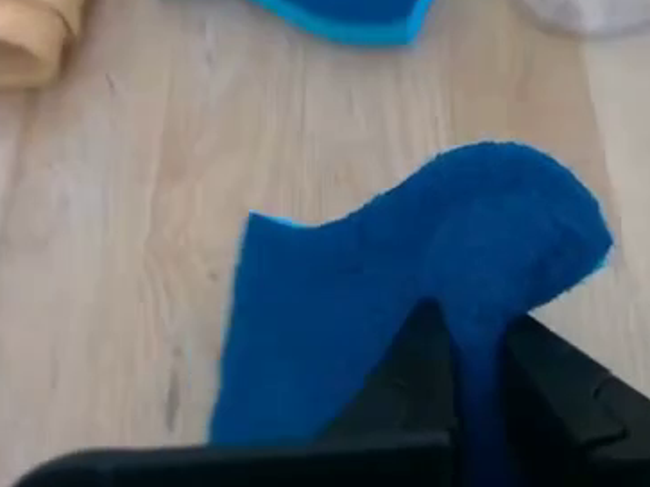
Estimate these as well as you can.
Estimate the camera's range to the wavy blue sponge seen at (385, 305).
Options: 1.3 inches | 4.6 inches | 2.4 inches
4.6 inches
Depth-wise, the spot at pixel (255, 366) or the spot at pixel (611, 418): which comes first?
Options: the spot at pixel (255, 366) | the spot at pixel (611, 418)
the spot at pixel (611, 418)
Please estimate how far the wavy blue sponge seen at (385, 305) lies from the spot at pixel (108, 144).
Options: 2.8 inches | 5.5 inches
5.5 inches
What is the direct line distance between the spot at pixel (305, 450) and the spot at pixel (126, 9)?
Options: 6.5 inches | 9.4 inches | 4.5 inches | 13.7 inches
9.4 inches
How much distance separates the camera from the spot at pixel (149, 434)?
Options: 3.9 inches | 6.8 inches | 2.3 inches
6.8 inches
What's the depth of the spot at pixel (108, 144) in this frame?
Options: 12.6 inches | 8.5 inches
8.5 inches
